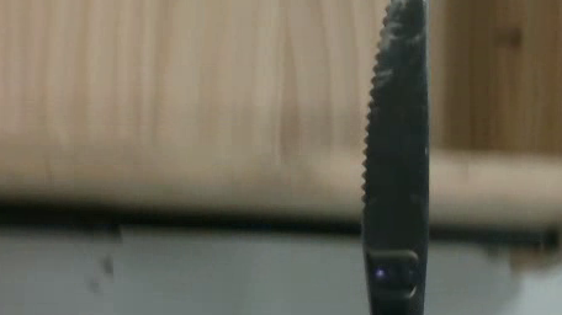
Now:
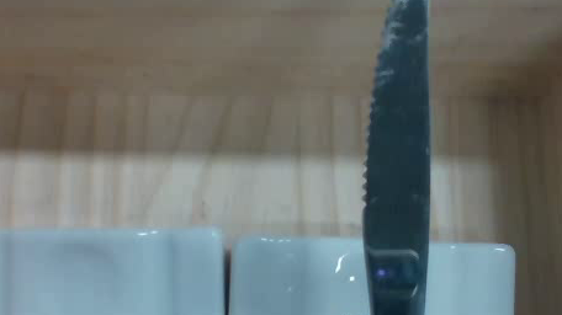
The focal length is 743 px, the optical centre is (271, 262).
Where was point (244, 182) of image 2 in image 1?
out of view
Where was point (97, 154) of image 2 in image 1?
out of view
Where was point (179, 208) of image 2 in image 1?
out of view
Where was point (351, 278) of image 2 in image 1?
out of view
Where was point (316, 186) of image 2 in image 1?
out of view
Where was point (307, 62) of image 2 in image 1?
out of view
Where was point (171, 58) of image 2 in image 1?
out of view
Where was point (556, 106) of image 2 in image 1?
out of view
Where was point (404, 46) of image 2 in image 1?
moved
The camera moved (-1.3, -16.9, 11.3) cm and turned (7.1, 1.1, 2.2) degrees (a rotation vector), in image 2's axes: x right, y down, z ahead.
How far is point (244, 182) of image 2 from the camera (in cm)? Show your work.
In image 1: out of view, so can't triangulate
Depth ≈ 31.1 cm
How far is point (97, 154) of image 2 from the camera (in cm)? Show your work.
In image 1: out of view, so can't triangulate
Depth ≈ 31.2 cm
